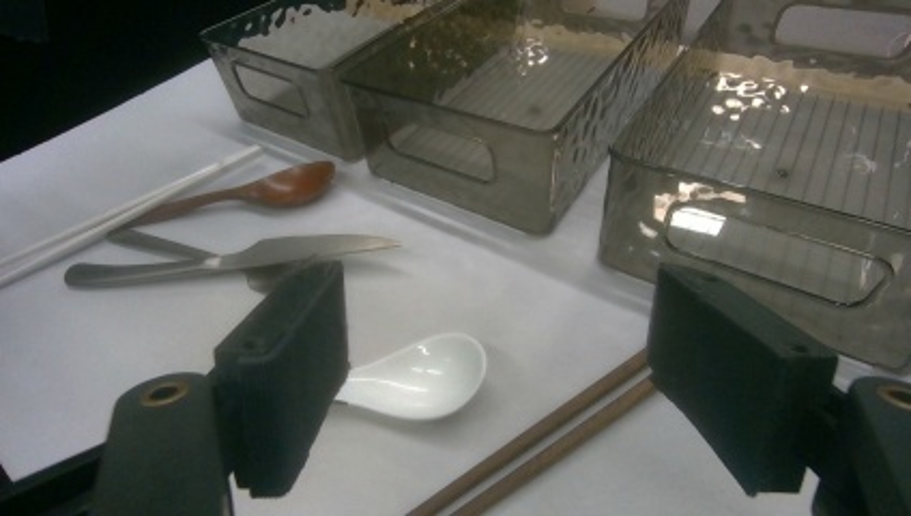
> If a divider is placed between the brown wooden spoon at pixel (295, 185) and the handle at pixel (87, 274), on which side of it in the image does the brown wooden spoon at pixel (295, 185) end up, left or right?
right
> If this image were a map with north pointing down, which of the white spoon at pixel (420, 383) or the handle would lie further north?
the white spoon
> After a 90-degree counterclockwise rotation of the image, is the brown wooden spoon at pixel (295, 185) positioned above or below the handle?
above
